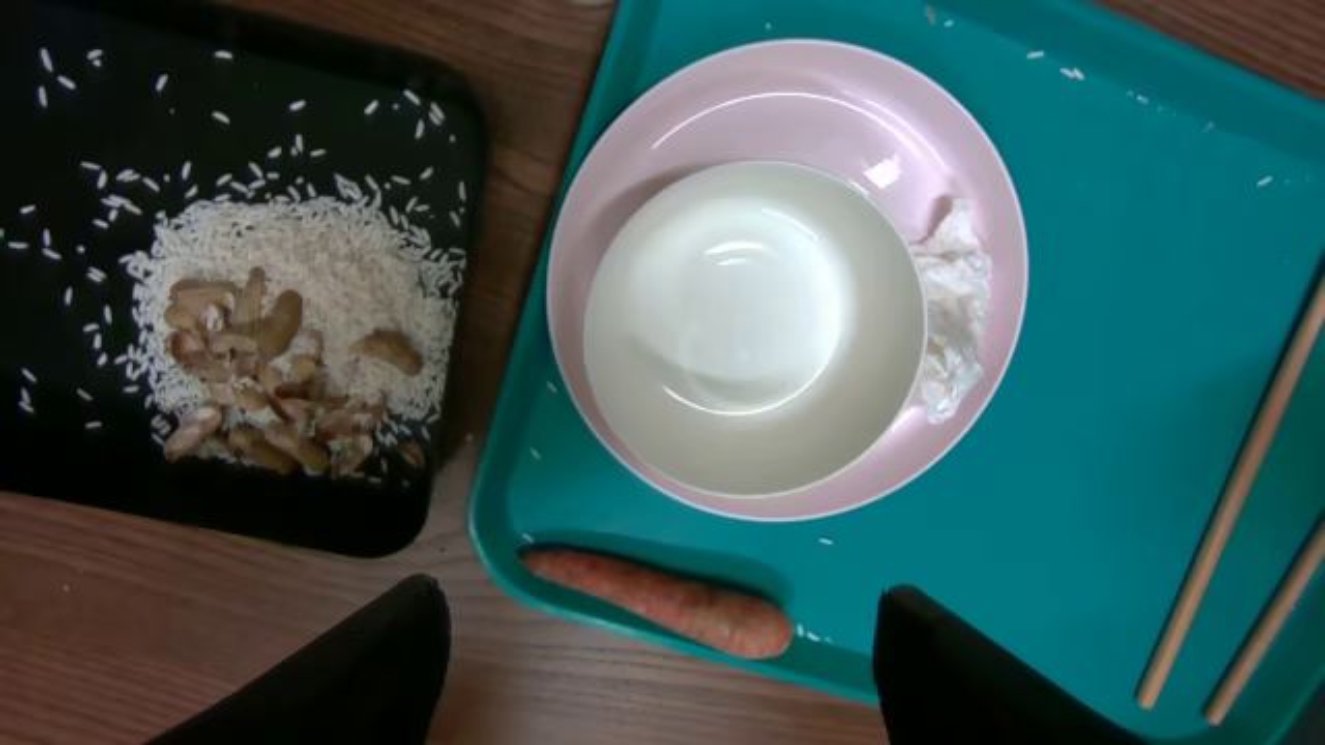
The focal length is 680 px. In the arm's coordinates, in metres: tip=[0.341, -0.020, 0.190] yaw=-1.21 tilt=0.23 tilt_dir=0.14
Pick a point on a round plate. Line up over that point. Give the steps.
Round plate: pixel (816, 104)
Where the gripper would land: (640, 351)
Gap right in the picture ≈ 0.067 m
Gap up in the picture ≈ 0.095 m
Picture right, in the arm's axes = (cos(yaw), sin(yaw)) = (cos(-1.21), sin(-1.21)) = (0.353, -0.936)
Picture up, in the arm's axes = (-sin(yaw), cos(yaw)) = (0.936, 0.353)
Move = gap right × picture right + gap up × picture up = 0.067 × (0.353, -0.936) + 0.095 × (0.936, 0.353) = (0.113, -0.029) m
Target = tip + move = (0.341, -0.020) + (0.113, -0.029) = (0.454, -0.049) m
Distance to move = √(0.113² + (-0.029)²) = 0.117 m
Lined up to begin with (within 0.02 m)? 0.117 ≥ 0.02, so no
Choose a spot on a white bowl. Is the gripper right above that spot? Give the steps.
White bowl: pixel (756, 311)
Where the gripper would land: (640, 351)
Gap right in the picture ≈ 0.048 m
Gap up in the picture ≈ 0.016 m
Picture right, in the arm's axes = (cos(yaw), sin(yaw)) = (cos(-1.21), sin(-1.21)) = (0.353, -0.936)
Picture up, in the arm's axes = (-sin(yaw), cos(yaw)) = (0.936, 0.353)
Move = gap right × picture right + gap up × picture up = 0.048 × (0.353, -0.936) + 0.016 × (0.936, 0.353) = (0.032, -0.039) m
Target = tip + move = (0.341, -0.020) + (0.032, -0.039) = (0.373, -0.059) m
Distance to move = √(0.032² + (-0.039)²) = 0.050 m
Lined up (within 0.02 m)? 0.050 ≥ 0.02, so no
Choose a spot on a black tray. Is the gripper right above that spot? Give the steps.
Black tray: pixel (112, 125)
Where the gripper would land: (640, 351)
Gap right in the picture ≈ -0.201 m
Gap up in the picture ≈ 0.087 m
Picture right, in the arm's axes = (cos(yaw), sin(yaw)) = (cos(-1.21), sin(-1.21)) = (0.353, -0.936)
Picture up, in the arm's axes = (-sin(yaw), cos(yaw)) = (0.936, 0.353)
Move = gap right × picture right + gap up × picture up = -0.201 × (0.353, -0.936) + 0.087 × (0.936, 0.353) = (0.010, 0.219) m
Target = tip + move = (0.341, -0.020) + (0.010, 0.219) = (0.351, 0.199) m
Distance to move = √(0.010² + 0.219²) = 0.219 m
Lined up (within 0.02 m)? 0.219 ≥ 0.02, so no
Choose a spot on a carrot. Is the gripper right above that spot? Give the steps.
Carrot: pixel (719, 617)
Where the gripper would land: (640, 351)
Gap right in the picture ≈ 0.035 m
Gap up in the picture ≈ -0.117 m
Picture right, in the arm's axes = (cos(yaw), sin(yaw)) = (cos(-1.21), sin(-1.21)) = (0.353, -0.936)
Picture up, in the arm's axes = (-sin(yaw), cos(yaw)) = (0.936, 0.353)
Move = gap right × picture right + gap up × picture up = 0.035 × (0.353, -0.936) + (-0.117) × (0.936, 0.353) = (-0.097, -0.074) m
Target = tip + move = (0.341, -0.020) + (-0.097, -0.074) = (0.244, -0.094) m
Distance to move = √((-0.097)² + (-0.074)²) = 0.122 m
Lined up (within 0.02 m)? 0.122 ≥ 0.02, so no
